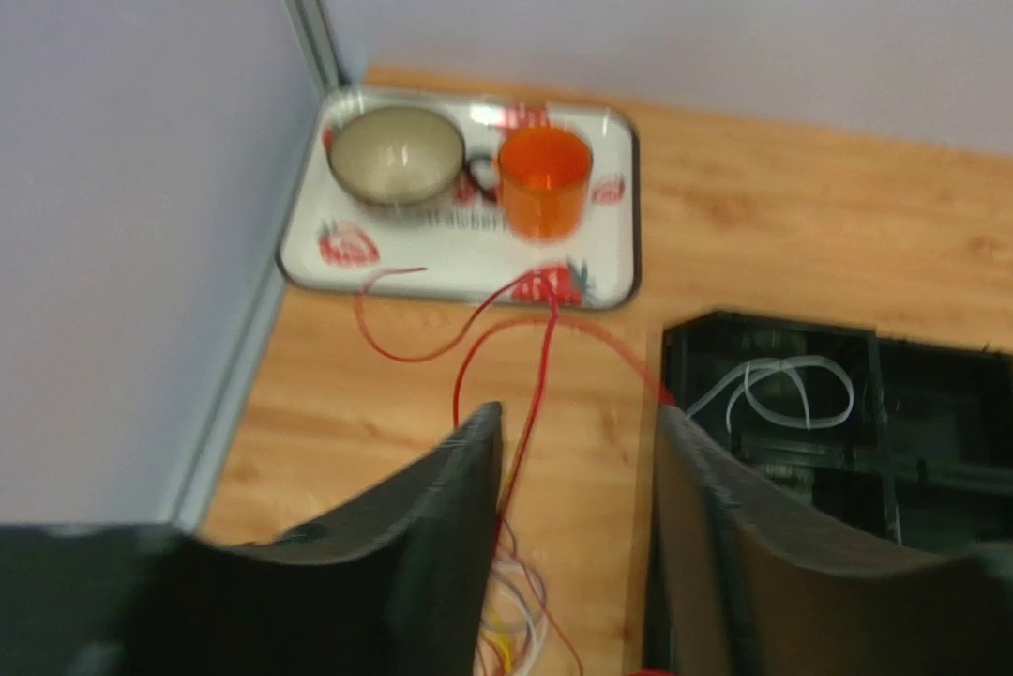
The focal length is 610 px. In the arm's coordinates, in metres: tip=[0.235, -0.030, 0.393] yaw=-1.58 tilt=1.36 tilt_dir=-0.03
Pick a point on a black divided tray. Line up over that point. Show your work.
Black divided tray: pixel (918, 470)
Where the gripper would land: (539, 589)
Error right in the image ≈ 0.293 m
Error up in the image ≈ 0.083 m
Image right, in the arm's axes = (cos(yaw), sin(yaw)) = (cos(-1.58), sin(-1.58)) = (-0.009, -1.000)
Image up, in the arm's axes = (-sin(yaw), cos(yaw)) = (1.000, -0.009)
Move = error right × image right + error up × image up = 0.293 × (-0.009, -1.000) + 0.083 × (1.000, -0.009) = (0.080, -0.294) m
New position = tip + move = (0.235, -0.030) + (0.080, -0.294) = (0.315, -0.324) m
Length of the move = √(0.080² + (-0.294)²) = 0.305 m
Lined up before the move (within 0.02 m)? 0.305 ≥ 0.02, so no
